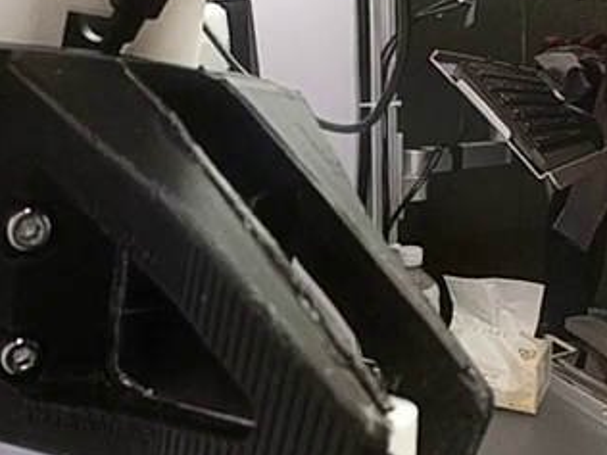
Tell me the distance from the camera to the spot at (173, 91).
Roughly 110 millimeters.

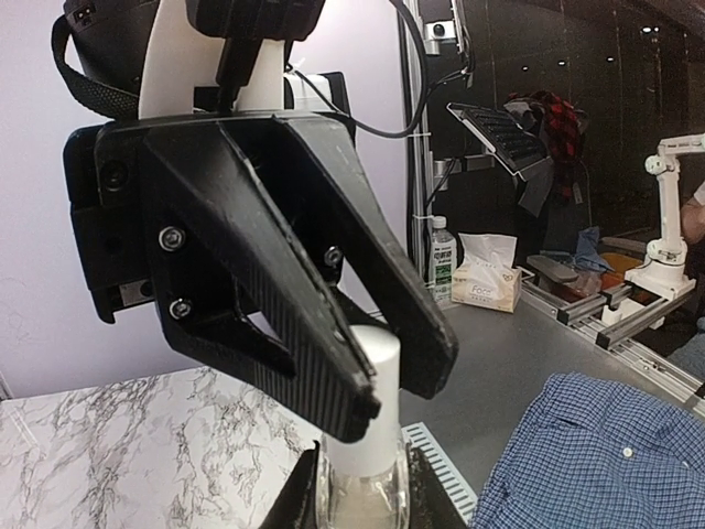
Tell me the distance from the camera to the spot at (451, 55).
Roughly 605 millimeters.

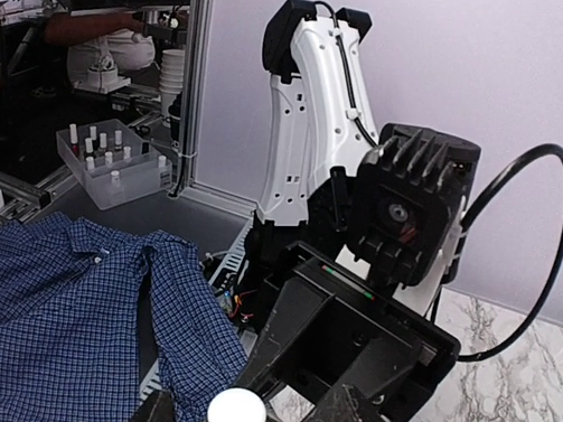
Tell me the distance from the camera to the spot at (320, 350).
Roughly 174 millimeters.

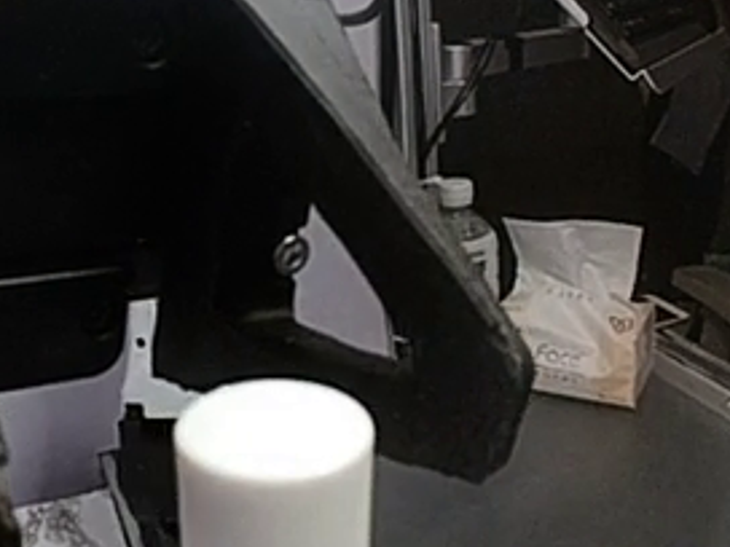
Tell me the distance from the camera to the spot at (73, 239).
Roughly 140 millimeters.

